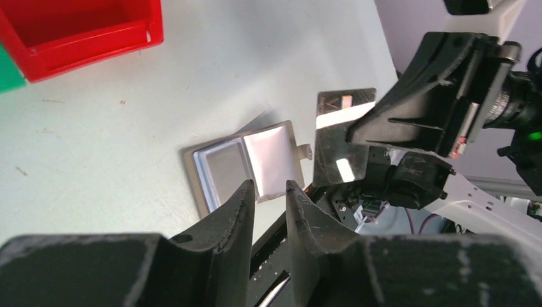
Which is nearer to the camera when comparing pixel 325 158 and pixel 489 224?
pixel 325 158

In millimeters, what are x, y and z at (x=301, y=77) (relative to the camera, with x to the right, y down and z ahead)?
(46, -123, 440)

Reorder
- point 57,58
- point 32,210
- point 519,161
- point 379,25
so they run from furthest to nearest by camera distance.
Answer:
point 379,25 > point 519,161 > point 32,210 > point 57,58

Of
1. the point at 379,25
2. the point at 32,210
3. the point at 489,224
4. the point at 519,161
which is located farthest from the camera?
the point at 379,25

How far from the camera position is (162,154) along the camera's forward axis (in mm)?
311

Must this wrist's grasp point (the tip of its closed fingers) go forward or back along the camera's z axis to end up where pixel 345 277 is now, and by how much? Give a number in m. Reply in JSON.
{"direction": "back", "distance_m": 0.104}

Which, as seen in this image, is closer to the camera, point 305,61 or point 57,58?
point 57,58

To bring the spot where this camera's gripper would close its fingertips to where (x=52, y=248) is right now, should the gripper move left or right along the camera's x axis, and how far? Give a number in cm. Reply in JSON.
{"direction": "left", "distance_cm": 2.5}

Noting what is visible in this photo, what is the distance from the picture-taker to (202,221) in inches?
3.54

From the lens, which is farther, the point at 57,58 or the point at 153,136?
the point at 153,136

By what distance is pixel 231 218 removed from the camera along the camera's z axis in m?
0.092

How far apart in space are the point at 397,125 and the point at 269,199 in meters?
0.217

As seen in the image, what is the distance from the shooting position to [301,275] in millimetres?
79

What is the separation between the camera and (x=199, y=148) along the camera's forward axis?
0.339 m

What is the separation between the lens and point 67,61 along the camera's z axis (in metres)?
0.227

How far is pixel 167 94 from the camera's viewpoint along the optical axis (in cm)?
31.3

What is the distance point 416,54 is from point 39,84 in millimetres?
341

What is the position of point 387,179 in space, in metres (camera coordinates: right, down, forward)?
(0.197, 0.043, 0.470)

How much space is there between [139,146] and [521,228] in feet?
1.670

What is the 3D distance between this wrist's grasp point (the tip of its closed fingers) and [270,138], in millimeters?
228

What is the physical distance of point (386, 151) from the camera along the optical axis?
56.9 cm

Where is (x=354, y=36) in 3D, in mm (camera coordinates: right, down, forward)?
(157, -226, 523)

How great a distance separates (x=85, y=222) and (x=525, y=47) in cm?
74.3

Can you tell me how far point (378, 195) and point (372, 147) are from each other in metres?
0.108

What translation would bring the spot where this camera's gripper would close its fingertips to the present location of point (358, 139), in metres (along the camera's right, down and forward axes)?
(0.075, -0.031, 0.084)

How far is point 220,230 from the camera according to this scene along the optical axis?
8.1cm

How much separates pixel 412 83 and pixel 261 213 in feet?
0.856
